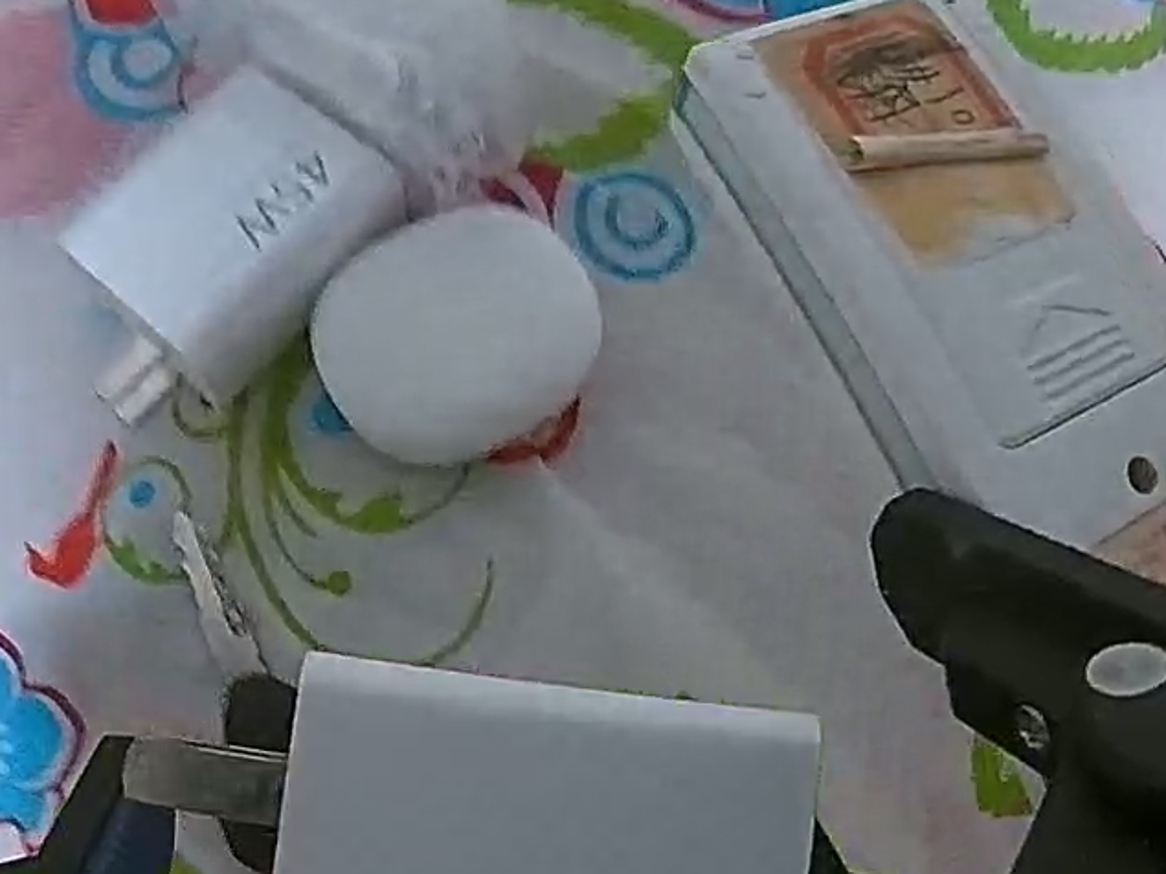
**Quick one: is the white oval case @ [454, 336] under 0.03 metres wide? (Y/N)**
N

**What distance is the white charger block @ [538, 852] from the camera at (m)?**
0.087 metres

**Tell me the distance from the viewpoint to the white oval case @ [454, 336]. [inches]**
8.3 inches

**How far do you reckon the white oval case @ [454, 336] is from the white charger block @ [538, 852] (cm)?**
13.6 centimetres

